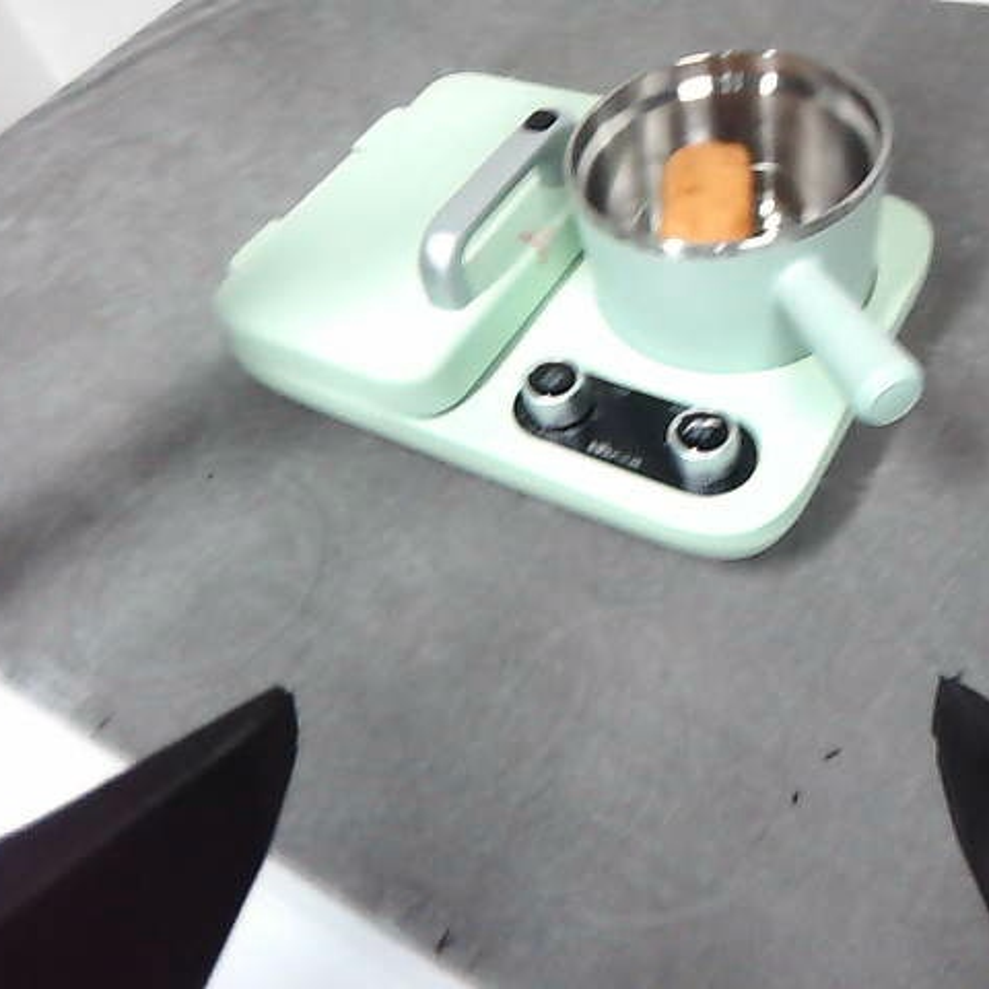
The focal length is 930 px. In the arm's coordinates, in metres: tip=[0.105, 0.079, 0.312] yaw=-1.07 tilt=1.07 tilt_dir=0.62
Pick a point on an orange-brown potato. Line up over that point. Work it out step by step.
Orange-brown potato: pixel (705, 190)
Going straight down, the gripper lands: below the picture
Error right in the picture ≈ 0.014 m
Error up in the picture ≈ 0.333 m
Picture right, in the arm's axes = (cos(yaw), sin(yaw)) = (cos(-1.07), sin(-1.07)) = (0.480, -0.877)
Picture up, in the arm's axes = (-sin(yaw), cos(yaw)) = (0.877, 0.480)
Move = error right × picture right + error up × picture up = 0.014 × (0.480, -0.877) + 0.333 × (0.877, 0.480) = (0.299, 0.148) m
Goal = tip + move = (0.105, 0.079) + (0.299, 0.148) = (0.404, 0.227) m
Length of the move = √(0.299² + 0.148²) = 0.334 m
Lined up to begin with (within 0.02 m)? 0.334 ≥ 0.02, so no
